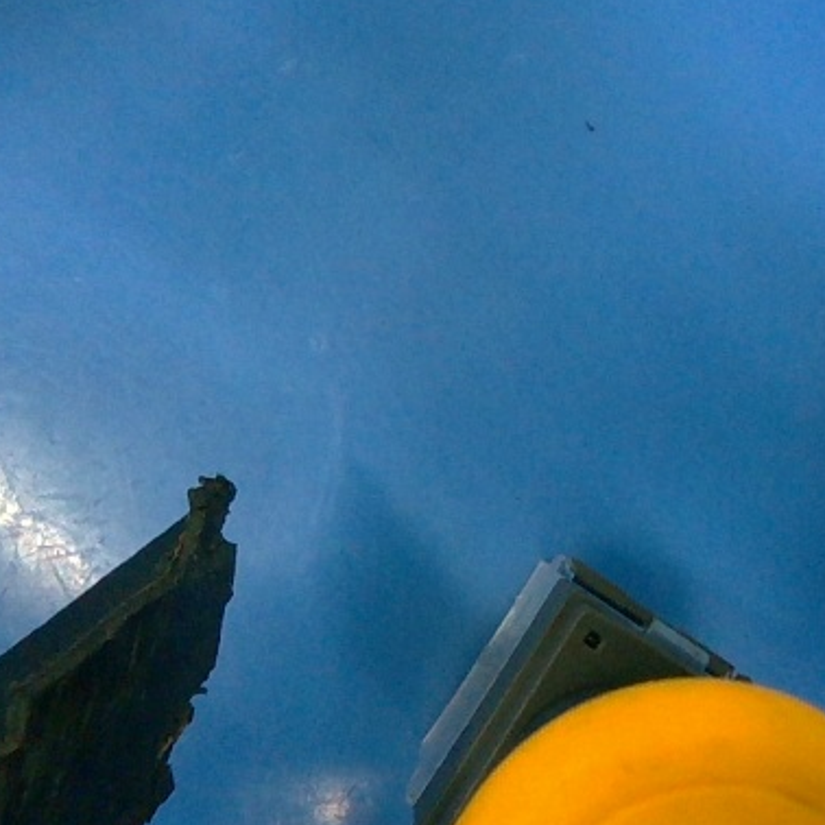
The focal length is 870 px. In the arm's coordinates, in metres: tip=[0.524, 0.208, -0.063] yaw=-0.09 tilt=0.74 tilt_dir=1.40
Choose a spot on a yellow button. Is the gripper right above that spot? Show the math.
Yellow button: at (697, 764)
Spot straight below the gripper: (557, 535)
Error right in the image ≈ 0.004 m
Error up in the image ≈ -0.016 m
Image right, in the arm's axes = (cos(yaw), sin(yaw)) = (cos(-0.09), sin(-0.09)) = (0.996, -0.090)
Image up, in the arm's axes = (-sin(yaw), cos(yaw)) = (0.090, 0.996)
Move = error right × image right + error up × image up = 0.004 × (0.996, -0.090) + (-0.016) × (0.090, 0.996) = (0.003, -0.016) m
New position = tip + move = (0.524, 0.208) + (0.003, -0.016) = (0.527, 0.192) m
Distance to move = √(0.003² + (-0.016)²) = 0.016 m
Lined up (within 0.02 m)? 0.016 < 0.02, so yes
